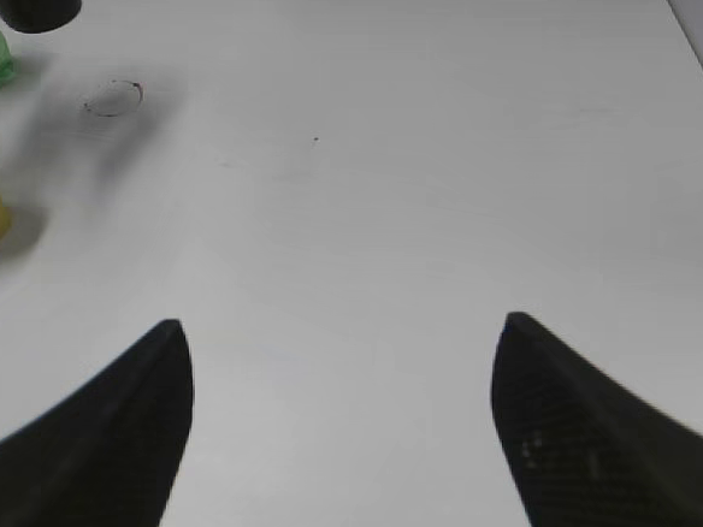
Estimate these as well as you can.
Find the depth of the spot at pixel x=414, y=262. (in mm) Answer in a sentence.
The camera sees the spot at pixel x=414, y=262 at a depth of 406 millimetres.
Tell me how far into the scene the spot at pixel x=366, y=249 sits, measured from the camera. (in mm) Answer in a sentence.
The spot at pixel x=366, y=249 has a depth from the camera of 414 millimetres.
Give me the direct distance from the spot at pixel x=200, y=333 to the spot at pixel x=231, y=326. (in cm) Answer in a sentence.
In the real scene, the spot at pixel x=200, y=333 and the spot at pixel x=231, y=326 are separated by 2.0 centimetres, point to point.
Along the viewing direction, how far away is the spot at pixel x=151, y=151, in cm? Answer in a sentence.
Relative to the camera, the spot at pixel x=151, y=151 sits at a depth of 47.9 centimetres.
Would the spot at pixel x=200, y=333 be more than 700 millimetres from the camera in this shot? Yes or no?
No.
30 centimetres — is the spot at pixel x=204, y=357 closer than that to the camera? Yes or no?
No.
